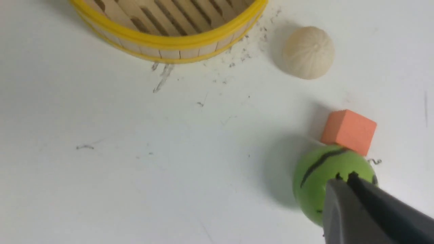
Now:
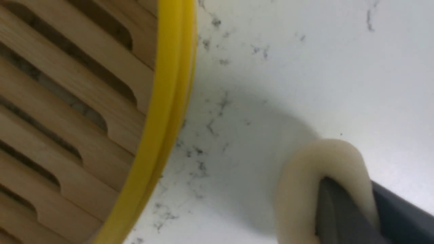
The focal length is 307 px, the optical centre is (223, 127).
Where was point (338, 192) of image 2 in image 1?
on the gripper
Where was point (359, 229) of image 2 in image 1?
on the gripper
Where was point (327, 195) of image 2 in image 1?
on the gripper
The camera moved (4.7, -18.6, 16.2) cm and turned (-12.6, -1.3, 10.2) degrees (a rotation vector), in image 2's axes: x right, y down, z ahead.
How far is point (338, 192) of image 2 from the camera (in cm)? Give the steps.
Match in image 1: it moves with the camera, so can't triangulate
Depth by eye ≈ 9.8 cm
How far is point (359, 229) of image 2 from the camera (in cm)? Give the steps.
Match in image 1: it moves with the camera, so can't triangulate
Depth by eye ≈ 8.2 cm
